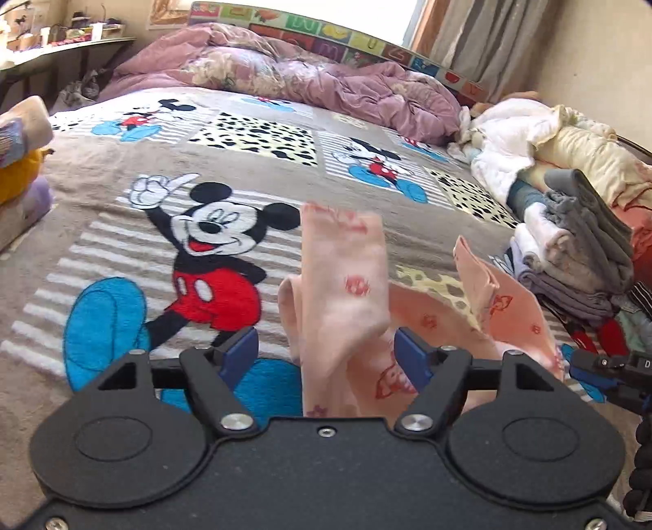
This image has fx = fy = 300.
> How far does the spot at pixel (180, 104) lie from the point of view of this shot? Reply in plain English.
I'd say 726 mm.
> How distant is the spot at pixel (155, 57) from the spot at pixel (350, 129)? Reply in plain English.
roughly 990 mm
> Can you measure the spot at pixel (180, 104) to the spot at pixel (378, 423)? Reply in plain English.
~942 mm
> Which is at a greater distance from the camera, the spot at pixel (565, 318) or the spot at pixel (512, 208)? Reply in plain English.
It's the spot at pixel (512, 208).
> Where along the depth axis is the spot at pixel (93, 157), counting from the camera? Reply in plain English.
Its depth is about 388 mm.
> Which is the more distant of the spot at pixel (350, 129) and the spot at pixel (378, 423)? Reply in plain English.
The spot at pixel (350, 129) is the more distant one.
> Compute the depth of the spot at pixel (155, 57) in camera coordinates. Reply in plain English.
980 mm.
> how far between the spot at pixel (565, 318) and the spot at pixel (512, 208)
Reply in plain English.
Roughly 479 mm.
